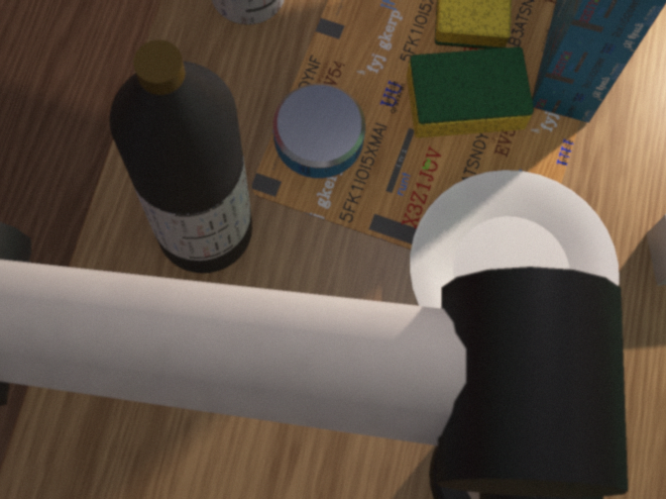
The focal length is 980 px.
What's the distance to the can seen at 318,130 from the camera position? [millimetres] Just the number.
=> 896
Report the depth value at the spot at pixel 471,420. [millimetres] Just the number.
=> 414
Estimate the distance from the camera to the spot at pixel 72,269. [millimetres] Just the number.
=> 500
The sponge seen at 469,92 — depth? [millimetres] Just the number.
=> 910
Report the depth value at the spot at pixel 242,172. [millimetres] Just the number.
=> 756
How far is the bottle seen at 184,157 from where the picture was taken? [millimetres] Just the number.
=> 659
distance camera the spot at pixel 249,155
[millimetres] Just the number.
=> 926
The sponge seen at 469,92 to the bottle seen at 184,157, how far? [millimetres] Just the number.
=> 347
